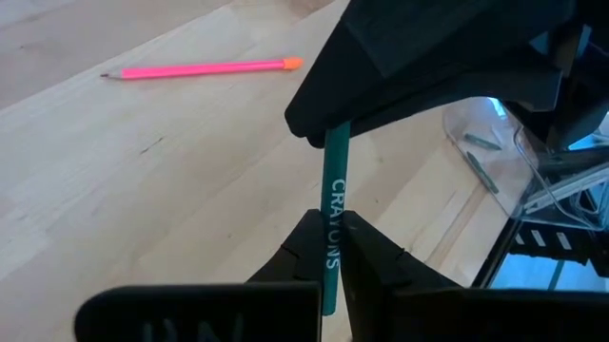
Prompt: what depth is the surface at (41, 64) at
Measure in mm. No need to be exact.
Response: Its depth is about 229 millimetres.

Prompt: what depth is the surface at (48, 86) at
Measure in mm. No need to be exact.
Response: Its depth is about 230 millimetres.

Prompt: what depth is the surface at (510, 127) at
Measure in mm. No need to be exact.
Response: Its depth is about 532 millimetres.

